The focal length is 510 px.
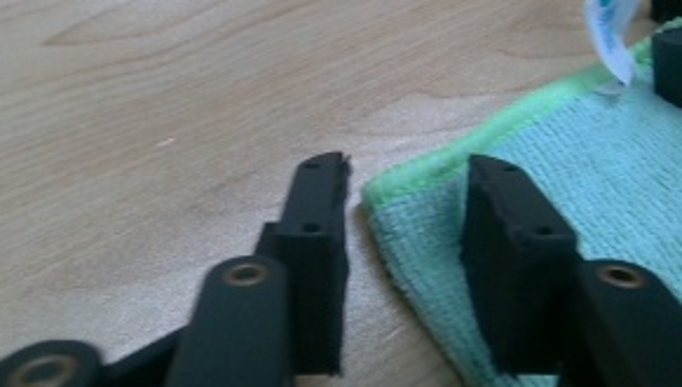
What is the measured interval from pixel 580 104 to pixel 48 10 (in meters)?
0.13

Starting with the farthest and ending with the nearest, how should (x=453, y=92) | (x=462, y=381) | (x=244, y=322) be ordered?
(x=453, y=92)
(x=462, y=381)
(x=244, y=322)

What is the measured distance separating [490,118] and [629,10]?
0.05 m

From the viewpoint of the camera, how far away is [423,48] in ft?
0.45

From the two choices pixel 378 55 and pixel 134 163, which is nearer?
pixel 134 163

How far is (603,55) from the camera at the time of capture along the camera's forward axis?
0.13m

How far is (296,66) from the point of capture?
129 mm

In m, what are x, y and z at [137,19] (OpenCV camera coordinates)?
(-0.050, -0.043, 0.129)

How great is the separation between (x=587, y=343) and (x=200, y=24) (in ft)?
0.37

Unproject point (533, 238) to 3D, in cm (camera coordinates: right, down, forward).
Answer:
(2.8, 0.6, 7.2)

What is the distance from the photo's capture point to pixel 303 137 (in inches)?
4.75

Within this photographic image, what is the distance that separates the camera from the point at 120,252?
10.4 cm

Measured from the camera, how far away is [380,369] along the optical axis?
100 mm

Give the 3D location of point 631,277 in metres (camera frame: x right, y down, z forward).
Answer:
(0.041, 0.012, 0.069)

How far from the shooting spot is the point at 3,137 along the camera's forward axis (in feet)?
0.36

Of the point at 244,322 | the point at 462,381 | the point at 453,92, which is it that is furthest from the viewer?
the point at 453,92

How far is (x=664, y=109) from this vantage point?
13.2cm

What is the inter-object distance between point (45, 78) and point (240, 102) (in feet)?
0.14

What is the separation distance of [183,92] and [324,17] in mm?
43

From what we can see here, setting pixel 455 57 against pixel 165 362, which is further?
pixel 455 57

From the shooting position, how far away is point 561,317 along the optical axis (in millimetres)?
74

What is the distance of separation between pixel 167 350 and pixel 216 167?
54mm

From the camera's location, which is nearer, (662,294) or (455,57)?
(662,294)
